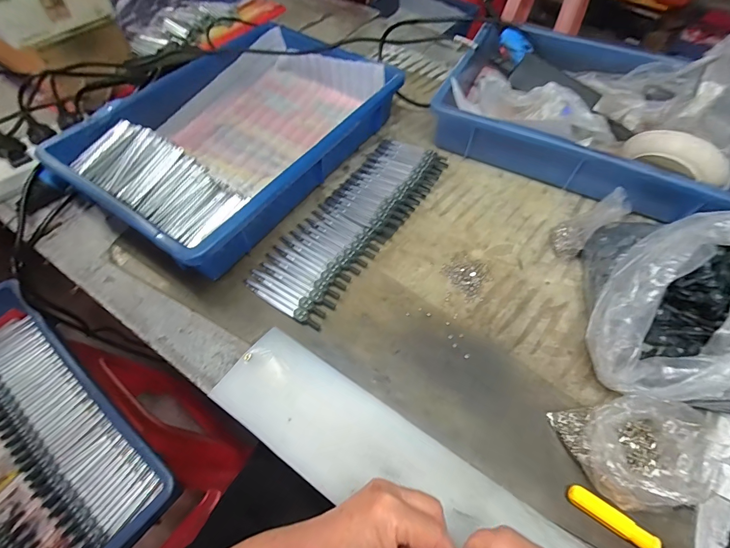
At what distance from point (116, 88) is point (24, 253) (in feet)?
1.02

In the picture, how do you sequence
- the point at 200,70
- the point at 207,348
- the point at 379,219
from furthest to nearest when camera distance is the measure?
the point at 200,70
the point at 379,219
the point at 207,348

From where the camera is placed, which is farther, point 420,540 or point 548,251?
point 548,251

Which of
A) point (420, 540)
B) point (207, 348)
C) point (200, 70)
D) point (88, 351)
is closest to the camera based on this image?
point (420, 540)

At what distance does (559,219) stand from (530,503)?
1.160ft

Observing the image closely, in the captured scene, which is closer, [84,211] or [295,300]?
[295,300]

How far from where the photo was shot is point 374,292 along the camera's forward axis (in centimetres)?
42.8

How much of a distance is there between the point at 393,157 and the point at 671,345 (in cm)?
41.2

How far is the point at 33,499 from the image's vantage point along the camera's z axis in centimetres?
42.1

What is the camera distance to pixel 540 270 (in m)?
0.45

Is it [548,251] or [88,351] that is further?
[88,351]

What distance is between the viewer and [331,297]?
1.365 ft

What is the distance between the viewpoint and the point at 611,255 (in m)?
0.41

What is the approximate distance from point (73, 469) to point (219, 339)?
0.27m

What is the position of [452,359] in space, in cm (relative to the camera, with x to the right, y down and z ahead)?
(9.4, 9.2, 38.3)

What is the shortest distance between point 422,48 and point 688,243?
568 mm

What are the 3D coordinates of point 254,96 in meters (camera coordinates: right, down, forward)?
(-0.185, -0.298, 0.599)

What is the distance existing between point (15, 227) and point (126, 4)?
1.769 ft

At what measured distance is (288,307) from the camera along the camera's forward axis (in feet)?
1.31

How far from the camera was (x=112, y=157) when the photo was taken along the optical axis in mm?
422

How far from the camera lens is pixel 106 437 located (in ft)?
1.52

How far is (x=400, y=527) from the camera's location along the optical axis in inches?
8.74

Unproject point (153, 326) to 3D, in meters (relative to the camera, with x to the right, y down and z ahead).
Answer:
(-0.233, 0.058, 0.392)
